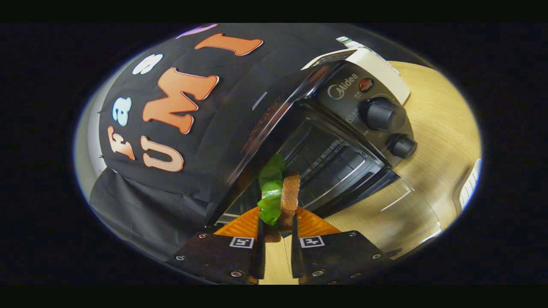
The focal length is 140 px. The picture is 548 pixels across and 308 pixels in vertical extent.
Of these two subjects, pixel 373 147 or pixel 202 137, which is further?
pixel 202 137

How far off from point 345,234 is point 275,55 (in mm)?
574

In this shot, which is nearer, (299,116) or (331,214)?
(299,116)

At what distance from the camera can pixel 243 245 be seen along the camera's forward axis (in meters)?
0.066

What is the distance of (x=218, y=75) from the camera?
1.250ft

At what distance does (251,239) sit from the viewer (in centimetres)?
7.3

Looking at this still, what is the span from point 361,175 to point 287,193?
128 mm

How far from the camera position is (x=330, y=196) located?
21.6cm

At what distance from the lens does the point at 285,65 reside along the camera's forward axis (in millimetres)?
405

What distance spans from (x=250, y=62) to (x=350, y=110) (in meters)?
0.478

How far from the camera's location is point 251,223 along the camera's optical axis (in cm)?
10.2

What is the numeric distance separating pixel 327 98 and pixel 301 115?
0.081ft

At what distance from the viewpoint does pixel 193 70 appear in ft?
1.083

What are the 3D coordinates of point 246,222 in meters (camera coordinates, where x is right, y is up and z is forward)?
(-0.026, -0.059, 0.103)

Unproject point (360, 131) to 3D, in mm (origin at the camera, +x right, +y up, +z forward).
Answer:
(71, 27, 103)

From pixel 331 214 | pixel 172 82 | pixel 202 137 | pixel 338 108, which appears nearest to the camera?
pixel 338 108

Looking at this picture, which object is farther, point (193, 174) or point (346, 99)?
point (193, 174)

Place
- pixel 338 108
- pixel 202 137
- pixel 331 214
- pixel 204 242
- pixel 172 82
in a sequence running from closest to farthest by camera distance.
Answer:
1. pixel 204 242
2. pixel 338 108
3. pixel 331 214
4. pixel 172 82
5. pixel 202 137

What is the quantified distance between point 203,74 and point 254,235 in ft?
1.819

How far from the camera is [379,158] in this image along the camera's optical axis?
13.3cm

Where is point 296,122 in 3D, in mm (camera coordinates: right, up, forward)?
(15, 32, 102)

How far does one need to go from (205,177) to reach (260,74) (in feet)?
2.259

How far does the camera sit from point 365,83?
7.7 cm
